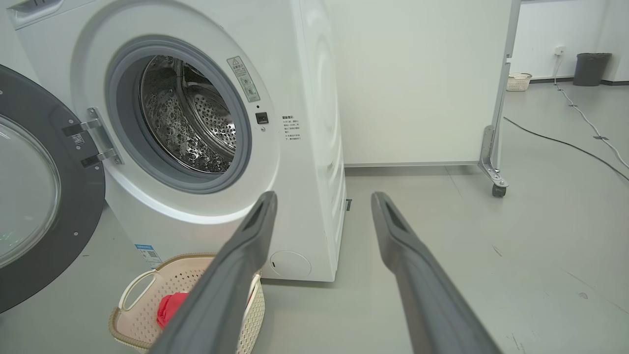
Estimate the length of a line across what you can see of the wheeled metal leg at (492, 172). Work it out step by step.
Real size ≈ 26.5 cm
Edges: (484, 133), (498, 196)
Size in pixels = √((498 − 484)² + (196 − 133)²) = 65 px
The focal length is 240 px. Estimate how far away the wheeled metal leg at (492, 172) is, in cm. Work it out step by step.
Depth = focal length × real size / size in pixels = 240 × 26.5 / 65 = 97.8 cm
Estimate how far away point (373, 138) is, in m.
1.06
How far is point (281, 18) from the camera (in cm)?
36.8
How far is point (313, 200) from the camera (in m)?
0.52
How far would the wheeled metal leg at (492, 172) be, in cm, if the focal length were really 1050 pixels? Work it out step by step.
Depth = focal length × real size / size in pixels = 1050 × 26.5 / 65 = 428.1 cm
